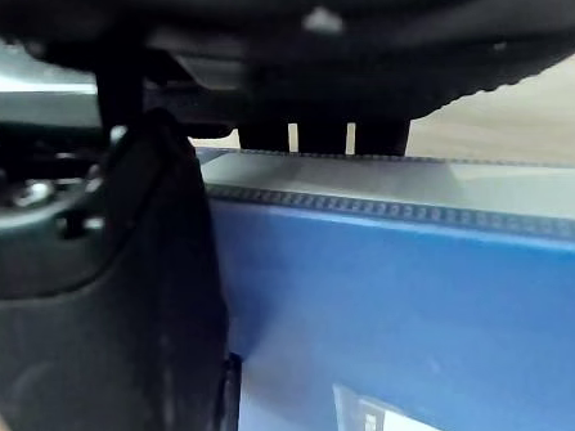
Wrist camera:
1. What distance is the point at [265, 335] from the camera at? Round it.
I'd say 9 cm.
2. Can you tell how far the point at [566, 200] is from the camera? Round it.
7 cm.
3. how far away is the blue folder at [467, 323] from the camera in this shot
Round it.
It's 7 cm away.
